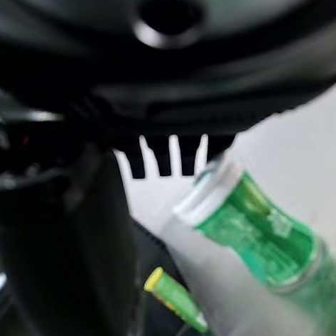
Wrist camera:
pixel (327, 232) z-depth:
15.7 centimeters
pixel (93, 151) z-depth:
6.7 centimeters
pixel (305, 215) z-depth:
18.6 centimeters
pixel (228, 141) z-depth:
10.9 centimeters
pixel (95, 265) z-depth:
6.8 centimeters
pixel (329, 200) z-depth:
17.2 centimeters
